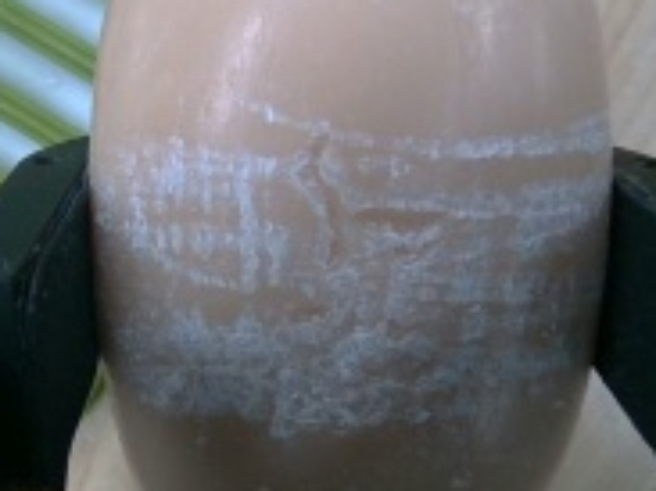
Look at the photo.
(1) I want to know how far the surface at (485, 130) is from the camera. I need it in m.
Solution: about 0.066 m
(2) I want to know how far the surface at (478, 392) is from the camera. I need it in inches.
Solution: about 2.9 in
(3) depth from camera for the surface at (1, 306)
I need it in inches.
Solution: about 2.5 in
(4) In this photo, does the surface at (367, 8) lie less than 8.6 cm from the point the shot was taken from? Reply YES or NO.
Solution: YES
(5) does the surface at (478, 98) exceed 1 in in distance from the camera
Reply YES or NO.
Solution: YES
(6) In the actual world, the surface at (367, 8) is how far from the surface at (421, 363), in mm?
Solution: about 32 mm
